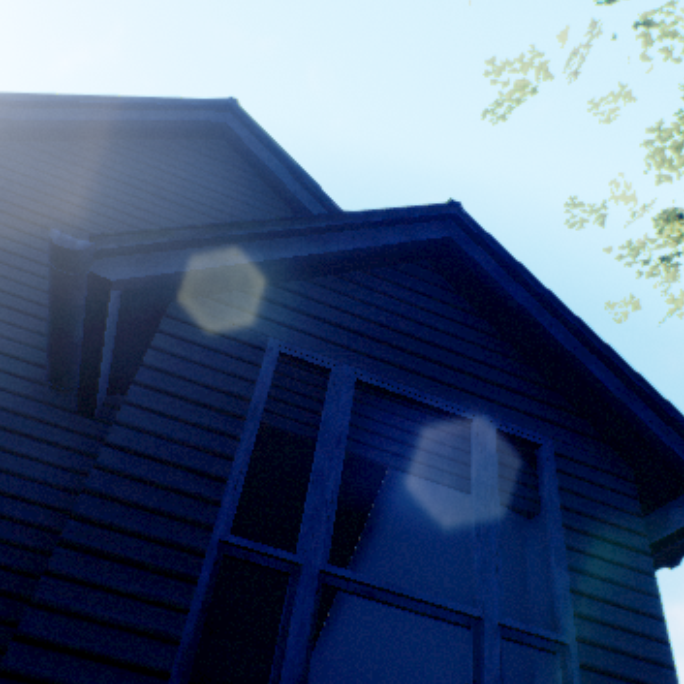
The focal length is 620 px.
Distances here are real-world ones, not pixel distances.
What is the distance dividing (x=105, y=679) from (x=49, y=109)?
19.7 ft

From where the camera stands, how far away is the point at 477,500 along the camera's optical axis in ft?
14.9

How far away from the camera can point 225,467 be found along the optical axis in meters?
3.96

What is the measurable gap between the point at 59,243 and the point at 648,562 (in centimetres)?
479

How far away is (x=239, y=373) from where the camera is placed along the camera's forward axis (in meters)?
4.50

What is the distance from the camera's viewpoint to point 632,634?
4.30 metres

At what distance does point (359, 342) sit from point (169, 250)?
1.71 m

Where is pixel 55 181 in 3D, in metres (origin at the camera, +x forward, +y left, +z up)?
(6.69, 3.10, 1.72)

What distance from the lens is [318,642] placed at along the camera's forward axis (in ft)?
42.7

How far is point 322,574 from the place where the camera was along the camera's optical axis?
3790 millimetres

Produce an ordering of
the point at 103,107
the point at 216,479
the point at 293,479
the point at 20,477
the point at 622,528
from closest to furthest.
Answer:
the point at 216,479
the point at 20,477
the point at 622,528
the point at 103,107
the point at 293,479

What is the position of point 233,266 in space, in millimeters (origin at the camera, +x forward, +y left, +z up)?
(4442, 778, 534)

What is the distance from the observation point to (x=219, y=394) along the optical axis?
14.2 feet

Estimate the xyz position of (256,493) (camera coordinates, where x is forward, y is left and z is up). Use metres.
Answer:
(12.48, 1.74, -3.10)

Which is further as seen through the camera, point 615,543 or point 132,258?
point 615,543

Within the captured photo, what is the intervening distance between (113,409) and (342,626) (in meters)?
8.65

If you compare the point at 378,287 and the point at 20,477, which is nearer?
the point at 20,477

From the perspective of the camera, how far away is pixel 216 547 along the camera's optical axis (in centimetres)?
360

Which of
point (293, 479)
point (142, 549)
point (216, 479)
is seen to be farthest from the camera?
point (293, 479)

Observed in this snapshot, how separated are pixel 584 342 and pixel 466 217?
154cm

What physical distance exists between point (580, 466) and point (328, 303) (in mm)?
2506

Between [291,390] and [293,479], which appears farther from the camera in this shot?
[293,479]

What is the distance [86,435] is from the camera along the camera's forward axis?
498cm
